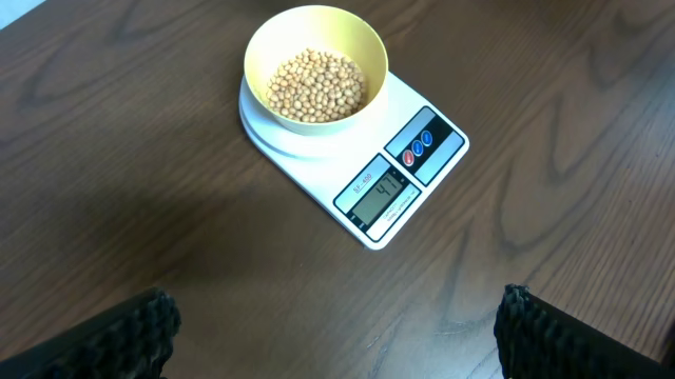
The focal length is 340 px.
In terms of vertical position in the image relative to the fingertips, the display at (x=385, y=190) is further up.
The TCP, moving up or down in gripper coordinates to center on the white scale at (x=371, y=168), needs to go 2.0 inches down.
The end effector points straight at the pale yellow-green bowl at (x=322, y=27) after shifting 0.6 inches left and 2.7 inches up.
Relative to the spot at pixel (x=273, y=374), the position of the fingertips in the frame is higher.
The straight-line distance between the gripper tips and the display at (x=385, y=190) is 9.0 inches.
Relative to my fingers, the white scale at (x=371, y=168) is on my right.
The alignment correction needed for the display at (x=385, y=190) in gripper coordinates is 1.7 inches right and 2.7 inches down.
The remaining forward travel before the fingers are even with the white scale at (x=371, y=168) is 8.9 inches.
